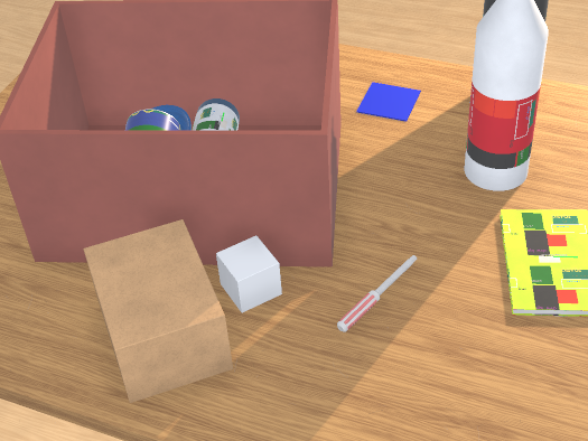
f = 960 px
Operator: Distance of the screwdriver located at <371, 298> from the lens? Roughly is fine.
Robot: Close to 119 cm.
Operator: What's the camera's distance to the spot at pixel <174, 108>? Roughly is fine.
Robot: About 137 cm.
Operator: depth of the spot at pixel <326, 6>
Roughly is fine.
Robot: Maybe 132 cm.
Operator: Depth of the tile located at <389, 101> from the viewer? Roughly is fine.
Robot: I'd say 150 cm.
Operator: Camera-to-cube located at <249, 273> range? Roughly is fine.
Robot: Around 117 cm.
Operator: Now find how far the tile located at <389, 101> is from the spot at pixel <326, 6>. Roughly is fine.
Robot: About 23 cm, straight-line.
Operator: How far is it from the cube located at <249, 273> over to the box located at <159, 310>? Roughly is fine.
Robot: About 14 cm.
